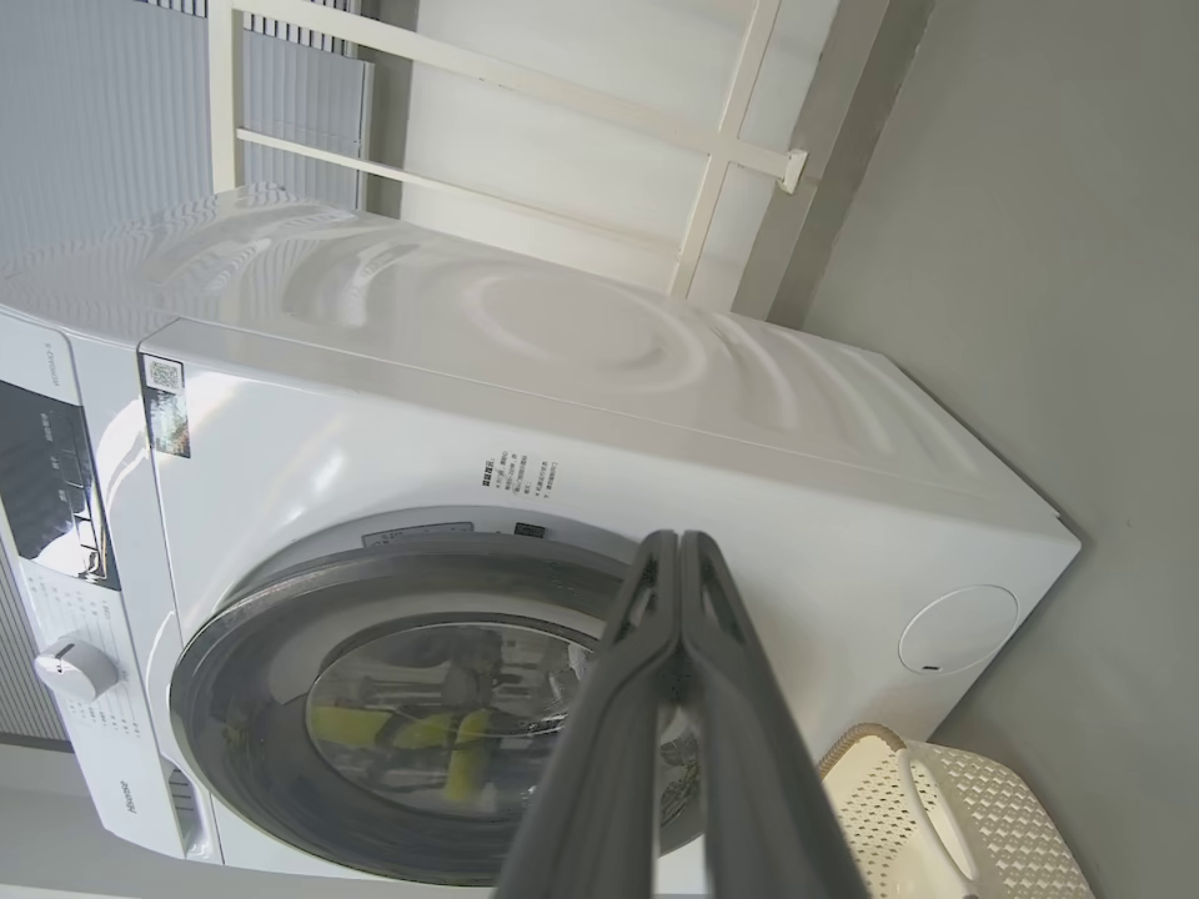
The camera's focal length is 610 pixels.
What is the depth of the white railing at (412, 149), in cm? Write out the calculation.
Physical span ≈ 82.2 cm
Endpoints: (211, 149), (769, 149)
Apparent span = 769 − 211 = 558 px
Distance = focal length × physical span ÷ apparent span = 610 × 82.2 ÷ 558 = 89.9 cm
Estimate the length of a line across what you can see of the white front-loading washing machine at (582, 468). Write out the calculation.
Physical span ≈ 80.3 cm
Endpoints: (36, 641), (896, 369)
Apparent span = √((896 − 36)² + (641 − 369)²) = 902 px
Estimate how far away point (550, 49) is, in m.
0.93
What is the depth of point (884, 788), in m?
0.55
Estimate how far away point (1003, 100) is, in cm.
66.6
